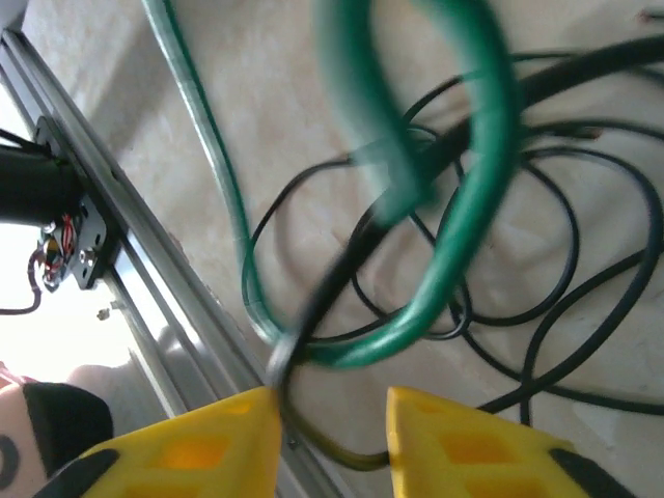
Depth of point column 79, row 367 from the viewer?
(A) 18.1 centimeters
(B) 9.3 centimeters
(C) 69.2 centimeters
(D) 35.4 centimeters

D

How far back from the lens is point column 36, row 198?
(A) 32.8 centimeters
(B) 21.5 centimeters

A

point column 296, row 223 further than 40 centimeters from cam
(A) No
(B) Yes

A

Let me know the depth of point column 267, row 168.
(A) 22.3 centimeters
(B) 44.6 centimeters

A

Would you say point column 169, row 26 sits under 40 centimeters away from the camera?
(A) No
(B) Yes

B

